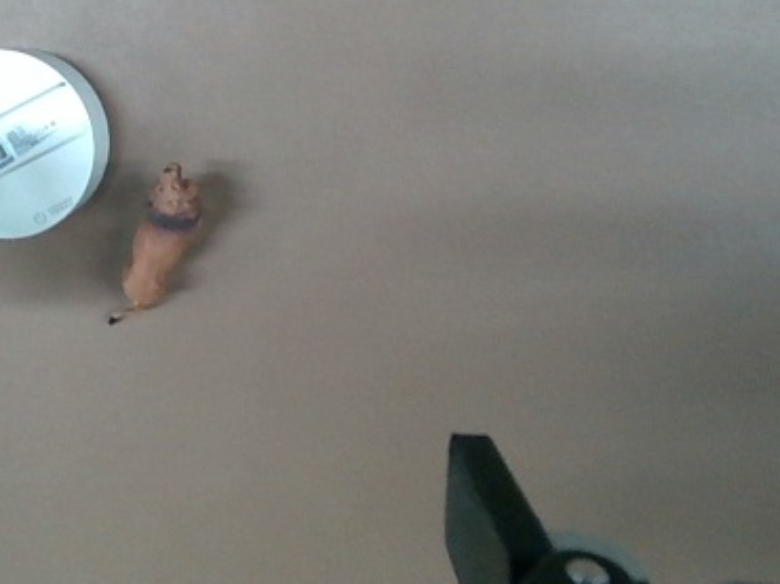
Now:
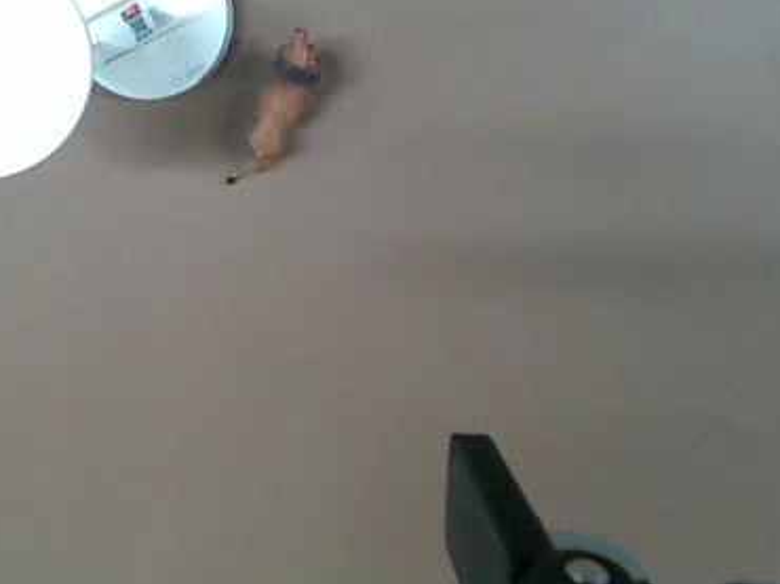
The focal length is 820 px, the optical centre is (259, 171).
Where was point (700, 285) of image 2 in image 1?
[649, 432]
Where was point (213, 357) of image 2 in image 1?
[103, 512]
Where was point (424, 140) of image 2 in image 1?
[331, 273]
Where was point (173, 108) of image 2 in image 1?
[43, 241]
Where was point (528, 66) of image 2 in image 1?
[446, 190]
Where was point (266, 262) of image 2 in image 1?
[158, 409]
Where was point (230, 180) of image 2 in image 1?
[112, 320]
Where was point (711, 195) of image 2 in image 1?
[659, 332]
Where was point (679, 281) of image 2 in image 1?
[625, 427]
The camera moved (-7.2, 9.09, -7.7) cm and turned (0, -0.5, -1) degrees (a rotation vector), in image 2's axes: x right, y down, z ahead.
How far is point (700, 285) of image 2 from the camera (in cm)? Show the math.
Match in image 1: (649, 432)
Lens distortion: small
Corrected for the turn = (649, 432) rotated by (0, 0.5, 1) degrees = (653, 440)
Disparity in y = 440 - 285 = 155 px
Pixels from centre = 440 - 171 = 269 px
Depth = (focal length × move down - pixels from centre × move ahead) / disparity = (820 × 9.09 - 269 × (-7.7)) / 155 = (7453.8 - (-2071.3)) / 155 = 9525.1 / 155 = 61.5 cm
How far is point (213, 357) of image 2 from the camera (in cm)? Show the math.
Match in image 1: (103, 512)
Lens distortion: small
Corrected for the turn = (103, 512) rotated by (0, 0.5, 1) degrees = (104, 509)
Disparity in y = 509 - 357 = 152 px
Pixels from centre = 509 - 171 = 338 px
Depth = (focal length × move down - pixels from centre × move ahead) / disparity = (820 × 9.09 - 338 × (-7.7)) / 152 = (7453.8 - (-2602.6)) / 152 = 10056.4 / 152 = 66.2 cm
